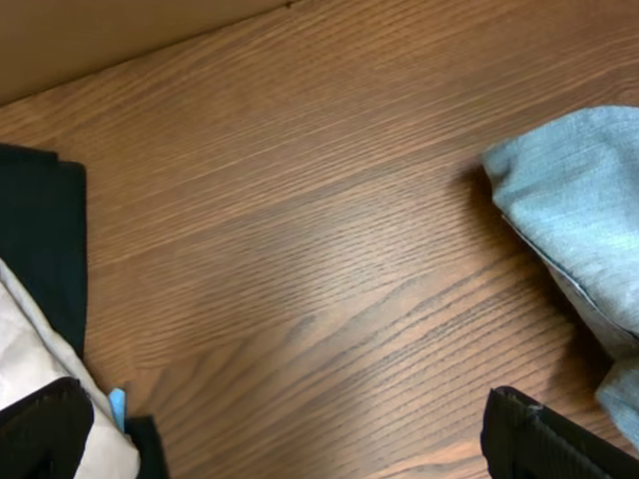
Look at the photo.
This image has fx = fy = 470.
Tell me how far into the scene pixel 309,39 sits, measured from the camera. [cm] 39.5 cm.
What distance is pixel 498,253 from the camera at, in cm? 36.6 cm.
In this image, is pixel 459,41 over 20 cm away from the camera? Yes.
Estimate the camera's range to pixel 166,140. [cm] 37.8 cm.
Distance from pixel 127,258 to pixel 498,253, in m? 0.287 m.
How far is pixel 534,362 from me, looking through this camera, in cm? 35.2 cm.
